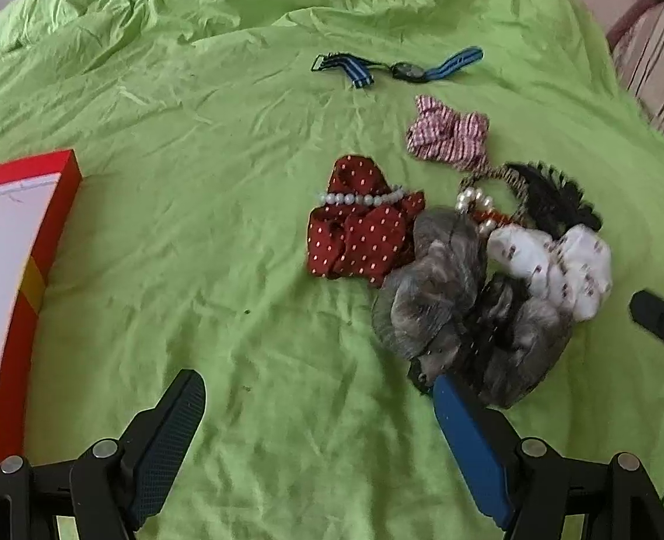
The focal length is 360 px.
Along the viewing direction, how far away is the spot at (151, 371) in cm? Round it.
16 cm
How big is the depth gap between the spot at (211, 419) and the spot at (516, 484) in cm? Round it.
9 cm
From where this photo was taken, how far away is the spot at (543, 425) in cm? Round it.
15 cm
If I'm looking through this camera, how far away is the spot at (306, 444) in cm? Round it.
15 cm
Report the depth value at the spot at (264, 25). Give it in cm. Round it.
41 cm
